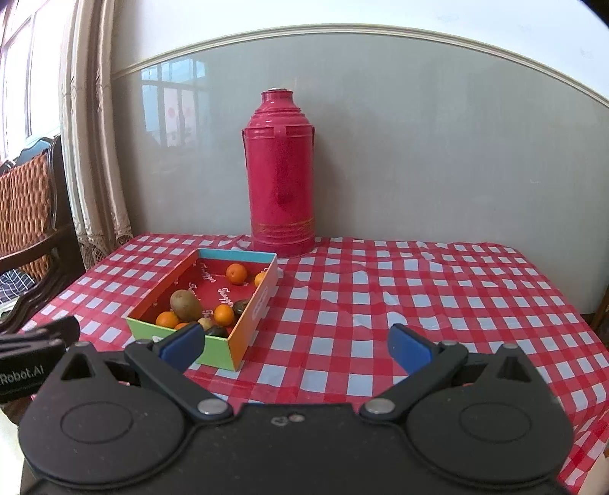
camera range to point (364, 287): 50.8 centimeters
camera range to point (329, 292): 49.9 centimeters
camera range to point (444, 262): 57.6 centimeters
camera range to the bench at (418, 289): 49.1 centimeters
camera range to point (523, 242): 63.6 centimeters
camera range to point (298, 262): 60.3 centimeters
